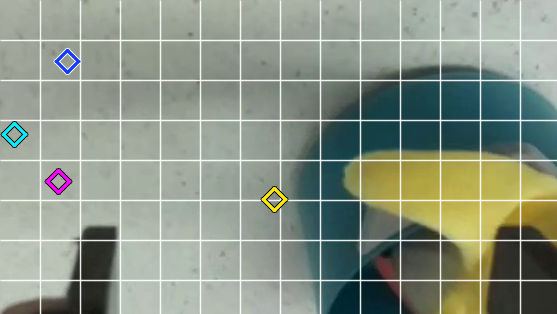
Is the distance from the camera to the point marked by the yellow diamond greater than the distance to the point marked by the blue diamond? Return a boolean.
True
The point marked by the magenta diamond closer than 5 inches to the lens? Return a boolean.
False
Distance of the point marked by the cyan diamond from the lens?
Around 11.7 inches
